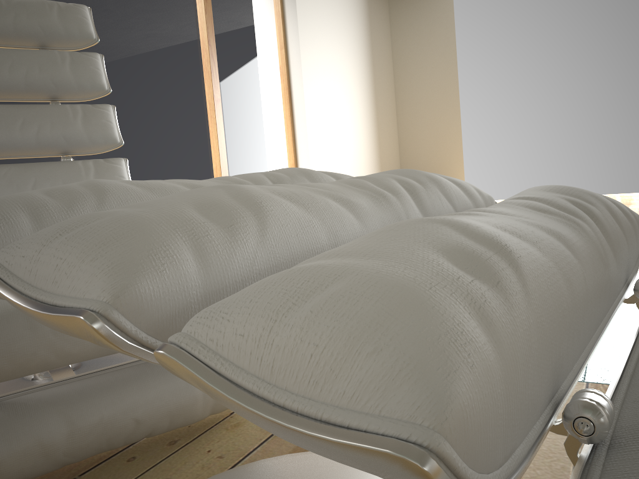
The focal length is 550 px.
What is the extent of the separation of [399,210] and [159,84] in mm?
3158

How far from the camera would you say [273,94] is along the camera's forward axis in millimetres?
4445

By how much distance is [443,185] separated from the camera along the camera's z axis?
59 centimetres

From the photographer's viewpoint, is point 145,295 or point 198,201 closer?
point 145,295

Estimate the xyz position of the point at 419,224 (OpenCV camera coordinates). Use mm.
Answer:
(53, 1, 290)

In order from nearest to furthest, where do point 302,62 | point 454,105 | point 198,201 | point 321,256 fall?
point 321,256, point 198,201, point 302,62, point 454,105

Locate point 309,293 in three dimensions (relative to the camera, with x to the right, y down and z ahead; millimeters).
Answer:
(-4, 27, 212)

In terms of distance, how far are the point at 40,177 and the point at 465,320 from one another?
134 cm

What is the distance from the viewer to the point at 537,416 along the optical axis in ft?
0.81

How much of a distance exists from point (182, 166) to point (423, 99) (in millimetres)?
3559

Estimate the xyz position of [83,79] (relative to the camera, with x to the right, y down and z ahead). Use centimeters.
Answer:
(-63, -38, 147)

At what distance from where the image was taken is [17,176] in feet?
4.25

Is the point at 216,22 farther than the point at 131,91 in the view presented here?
Yes

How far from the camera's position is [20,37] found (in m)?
1.46

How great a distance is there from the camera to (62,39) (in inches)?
59.6

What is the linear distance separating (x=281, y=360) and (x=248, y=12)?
4.34 m

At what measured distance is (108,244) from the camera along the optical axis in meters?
0.28

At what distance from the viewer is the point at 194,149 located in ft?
11.8

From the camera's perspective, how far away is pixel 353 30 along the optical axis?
546cm

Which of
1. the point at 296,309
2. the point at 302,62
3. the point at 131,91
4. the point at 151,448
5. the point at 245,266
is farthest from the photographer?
the point at 302,62

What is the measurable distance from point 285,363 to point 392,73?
6.46 metres

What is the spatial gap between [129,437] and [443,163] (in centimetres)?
568

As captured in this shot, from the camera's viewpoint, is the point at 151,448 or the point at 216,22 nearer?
the point at 151,448
